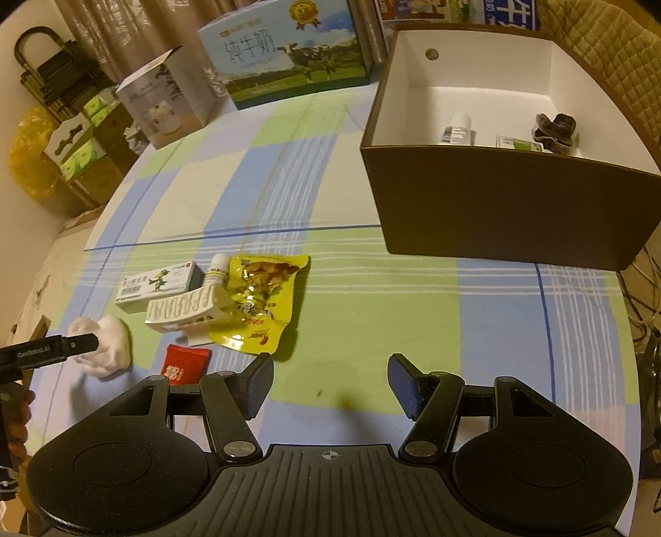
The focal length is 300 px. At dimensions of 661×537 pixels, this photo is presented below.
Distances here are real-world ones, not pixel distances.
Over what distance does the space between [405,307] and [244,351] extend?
0.14m

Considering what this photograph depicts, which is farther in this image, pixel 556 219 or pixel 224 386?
pixel 556 219

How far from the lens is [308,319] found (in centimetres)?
26.5

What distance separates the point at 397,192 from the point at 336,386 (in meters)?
0.15

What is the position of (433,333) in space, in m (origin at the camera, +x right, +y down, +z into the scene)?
(0.080, 0.036, 0.227)

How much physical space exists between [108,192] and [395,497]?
1.51 m

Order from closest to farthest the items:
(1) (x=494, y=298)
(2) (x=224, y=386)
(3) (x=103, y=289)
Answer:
(2) (x=224, y=386) → (1) (x=494, y=298) → (3) (x=103, y=289)

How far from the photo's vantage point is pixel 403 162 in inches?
7.08

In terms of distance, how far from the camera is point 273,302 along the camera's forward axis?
0.27m

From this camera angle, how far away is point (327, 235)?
307mm

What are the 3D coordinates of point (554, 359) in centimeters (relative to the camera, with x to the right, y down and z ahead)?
(17.1, 5.5, 18.4)

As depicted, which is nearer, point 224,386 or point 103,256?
point 224,386

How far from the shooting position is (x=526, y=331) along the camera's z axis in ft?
0.67

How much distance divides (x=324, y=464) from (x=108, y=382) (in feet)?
1.18

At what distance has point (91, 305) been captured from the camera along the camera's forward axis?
37.5 cm

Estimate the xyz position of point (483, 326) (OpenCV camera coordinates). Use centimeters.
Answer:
(11.9, 3.1, 21.7)

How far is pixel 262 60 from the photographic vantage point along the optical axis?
43.6 centimetres

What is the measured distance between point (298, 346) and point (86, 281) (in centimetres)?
42.8

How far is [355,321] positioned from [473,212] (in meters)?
0.13

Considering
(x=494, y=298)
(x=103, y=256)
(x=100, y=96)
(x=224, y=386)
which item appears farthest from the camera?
(x=100, y=96)

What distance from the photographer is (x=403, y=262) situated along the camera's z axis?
10.48 inches

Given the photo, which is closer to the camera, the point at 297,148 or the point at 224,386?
the point at 224,386

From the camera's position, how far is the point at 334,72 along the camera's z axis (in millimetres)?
445
